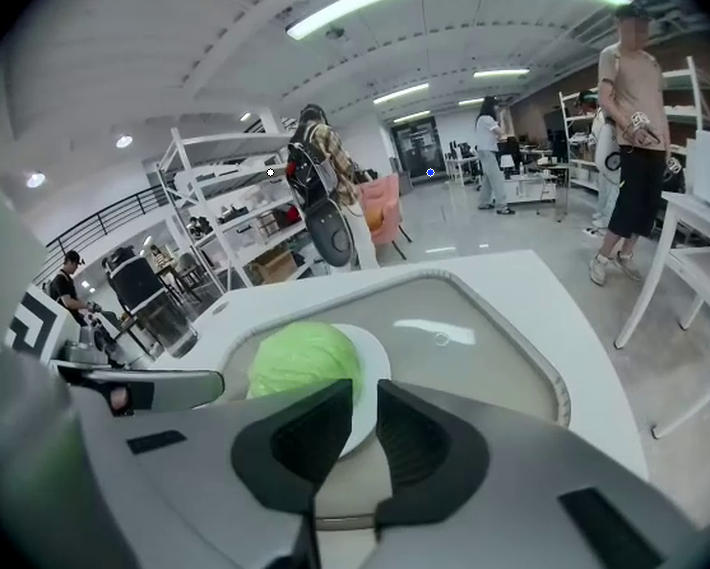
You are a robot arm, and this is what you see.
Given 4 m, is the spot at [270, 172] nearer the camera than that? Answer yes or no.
yes

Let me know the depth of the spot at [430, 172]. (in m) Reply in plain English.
Its depth is about 4.96 m.

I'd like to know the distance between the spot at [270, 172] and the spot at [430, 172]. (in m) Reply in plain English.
roughly 4.72 m

